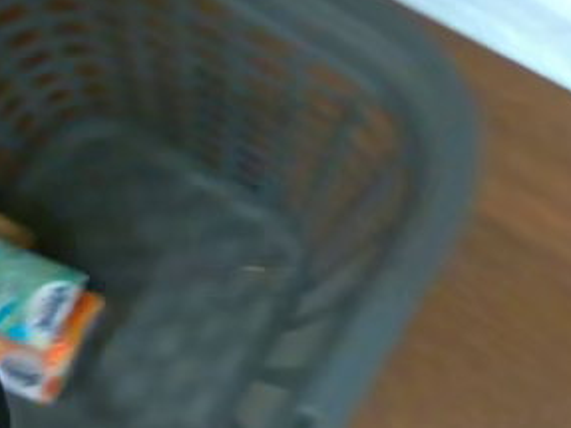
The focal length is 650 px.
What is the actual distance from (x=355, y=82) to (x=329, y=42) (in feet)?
0.073

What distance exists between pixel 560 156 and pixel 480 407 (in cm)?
22.9

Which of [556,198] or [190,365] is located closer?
[190,365]

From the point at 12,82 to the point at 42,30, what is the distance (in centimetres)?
4.4

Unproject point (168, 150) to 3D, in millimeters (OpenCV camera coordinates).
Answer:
(-90, -50, 504)

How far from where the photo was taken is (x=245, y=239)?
0.493 meters

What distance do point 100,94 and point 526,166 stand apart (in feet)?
1.178

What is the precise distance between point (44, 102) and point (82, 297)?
13.9cm

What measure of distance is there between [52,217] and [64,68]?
0.376ft

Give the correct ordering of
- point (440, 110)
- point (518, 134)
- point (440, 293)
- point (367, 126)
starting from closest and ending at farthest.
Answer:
point (440, 110) < point (367, 126) < point (440, 293) < point (518, 134)

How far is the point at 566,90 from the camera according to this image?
578mm

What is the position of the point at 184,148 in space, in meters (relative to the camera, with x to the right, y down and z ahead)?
(-0.075, -0.050, 0.491)

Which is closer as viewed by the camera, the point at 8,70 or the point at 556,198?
the point at 8,70

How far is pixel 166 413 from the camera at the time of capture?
460 millimetres

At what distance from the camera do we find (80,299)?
0.443m

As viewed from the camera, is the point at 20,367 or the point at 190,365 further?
the point at 190,365

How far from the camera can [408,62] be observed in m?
0.262

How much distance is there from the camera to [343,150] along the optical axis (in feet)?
1.151

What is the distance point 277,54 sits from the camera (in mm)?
313

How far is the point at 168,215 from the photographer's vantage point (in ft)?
1.628

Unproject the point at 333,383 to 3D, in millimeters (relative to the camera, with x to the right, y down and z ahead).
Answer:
(16, 56, 220)

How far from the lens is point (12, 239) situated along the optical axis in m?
0.447

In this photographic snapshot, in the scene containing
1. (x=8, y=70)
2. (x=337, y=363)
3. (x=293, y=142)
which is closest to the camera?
(x=337, y=363)
